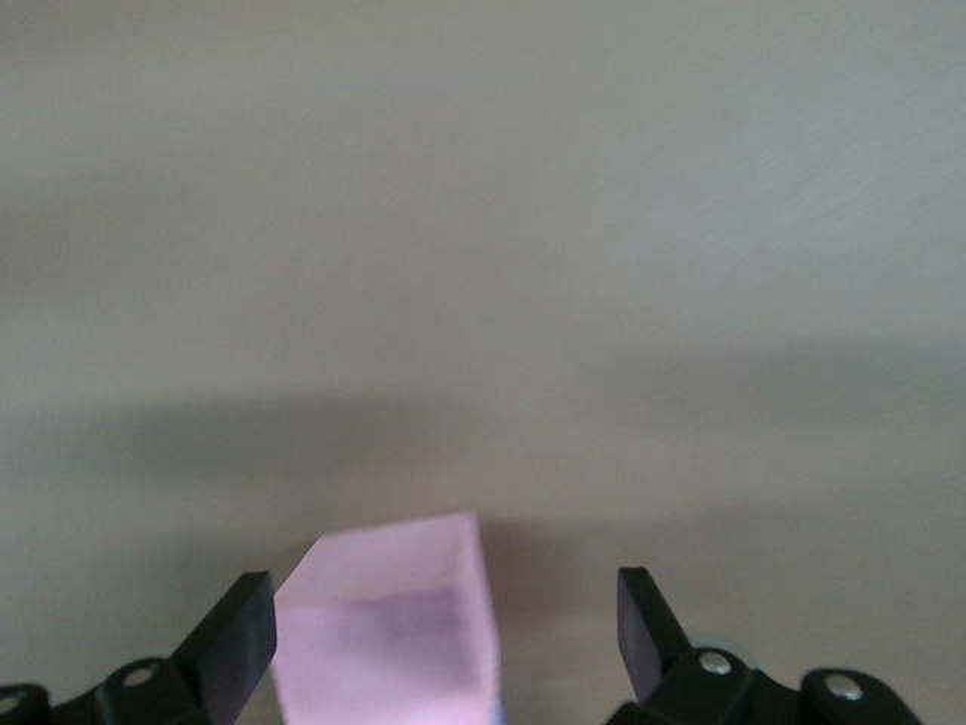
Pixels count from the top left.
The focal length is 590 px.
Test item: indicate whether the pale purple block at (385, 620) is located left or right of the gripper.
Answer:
left
